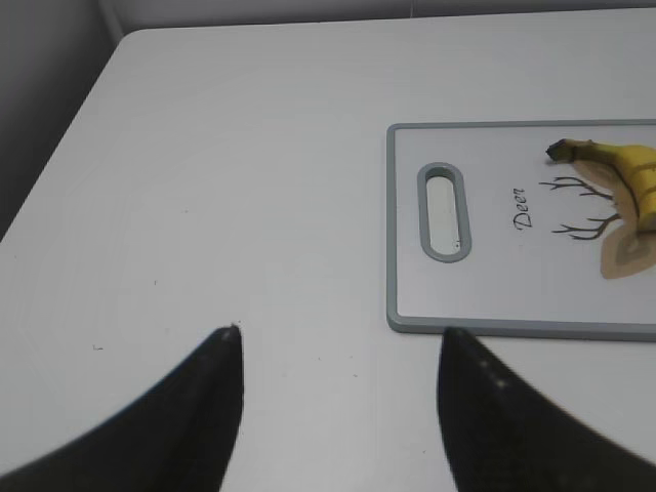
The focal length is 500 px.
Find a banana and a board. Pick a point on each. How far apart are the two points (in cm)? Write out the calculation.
Banana: at (633, 161), depth ≈ 41.5 cm
Board: at (520, 274), depth ≈ 38.2 cm
Difference in the image plane ≈ 13.8 cm
Depth difference = 41.5 − 38.2 = 3.3 cm
Distance = √(difference in the image plane² + depth difference²) = √(13.8² + 3.3²) = 14.2 cm
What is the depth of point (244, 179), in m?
0.480
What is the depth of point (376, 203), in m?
0.447
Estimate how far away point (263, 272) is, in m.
0.409
